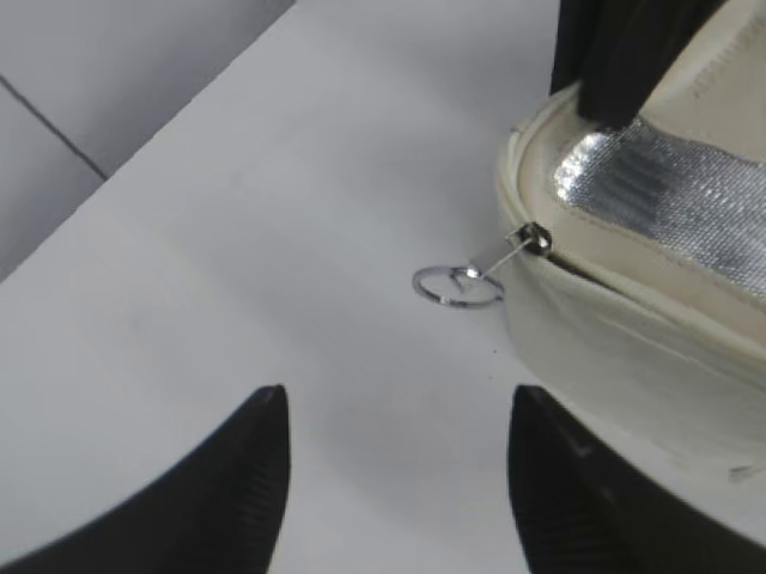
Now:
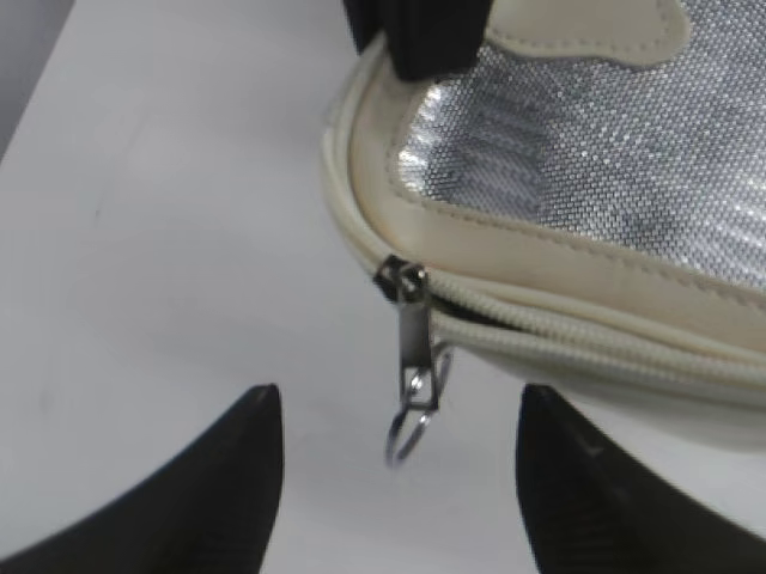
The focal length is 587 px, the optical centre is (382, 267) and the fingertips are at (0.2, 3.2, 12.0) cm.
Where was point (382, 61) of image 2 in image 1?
[571, 100]
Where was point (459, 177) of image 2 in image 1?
[593, 196]
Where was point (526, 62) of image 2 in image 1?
[663, 137]
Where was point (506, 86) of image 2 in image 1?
[644, 148]
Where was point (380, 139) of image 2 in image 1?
[548, 152]
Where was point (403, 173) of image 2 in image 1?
[556, 180]
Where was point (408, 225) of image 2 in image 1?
[547, 214]
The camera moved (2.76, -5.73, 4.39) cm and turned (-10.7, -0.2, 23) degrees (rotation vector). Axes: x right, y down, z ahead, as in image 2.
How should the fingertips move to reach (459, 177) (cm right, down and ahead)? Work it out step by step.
Match in image 1: (593, 196)
Lens distortion: small
With the camera's turn undone = (593, 196) rotated by (10.7, 0.2, -23) degrees = (537, 0)
Disparity in y = 0 − 177 = -177 px
Pixels from centre = 0 − 267 = -267 px
Depth = (focal length × move down − pixels from centre × move ahead) / disparity = (587 × (-5.73) − (-267) × 4.39) / (-177) = (-3363.51 − (-1172.13)) / (-177) = -2191.38 / (-177) = 12.4 cm
Right of the camera = (x − centre x) × depth / focal length = (459 − 382) × 12.4 / 587 = 1.6 cm
Down from the camera = (y − centre y) × depth / focal length = (177 − 267) × 12.4 / 587 = -1.9 cm
Offset = (right, down, depth) − fingertips = (1.6, -1.9, 12.4) − (0.2, 3.2, 12.0) = (1.4, -5.1, 0.4) cm
Between the fingers? no
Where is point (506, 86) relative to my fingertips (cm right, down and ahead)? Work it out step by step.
Match in image 1: (644, 148)
Lens distortion: small
With the camera's turn undone = (644, 148) rotated by (10.7, 0.2, -23) degrees = (571, -73)
Disparity in y = -73 − 86 = -159 px
Pixels from centre = -73 − 267 = -340 px
Depth = (focal length × move down − pixels from centre × move ahead) / disparity = (587 × (-5.73) − (-340) × 4.39) / (-159) = (-3363.51 − (-1492.6)) / (-159) = -1870.91 / (-159) = 11.8 cm
Right of the camera = (x − centre x) × depth / focal length = (506 − 382) × 11.8 / 587 = 2.5 cm
Down from the camera = (y − centre y) × depth / focal length = (86 − 267) × 11.8 / 587 = -3.6 cm
Offset = (right, down, depth) − fingertips = (2.5, -3.6, 11.8) − (0.2, 3.2, 12.0) = (2.3, -6.8, -0.2) cm
Between the fingers? no
